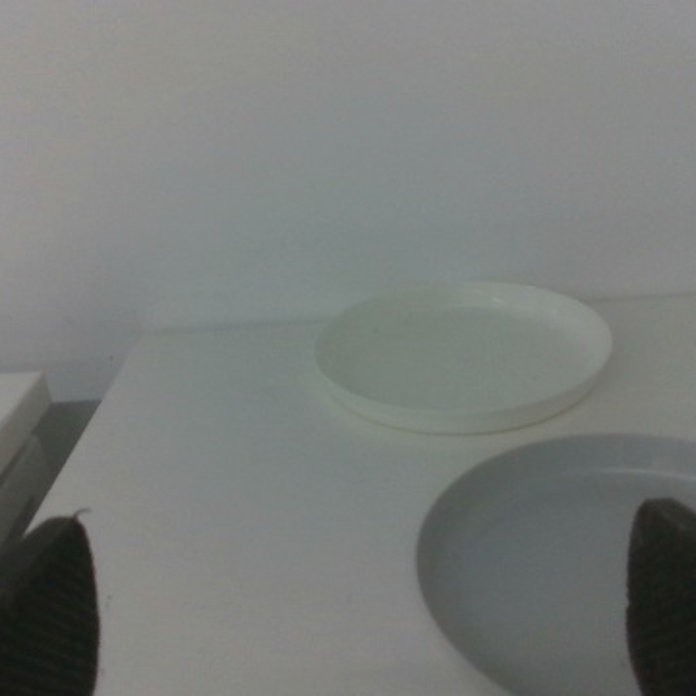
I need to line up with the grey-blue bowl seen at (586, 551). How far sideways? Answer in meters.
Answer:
0.111 right
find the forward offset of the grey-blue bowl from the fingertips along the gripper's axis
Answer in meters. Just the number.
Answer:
0.239
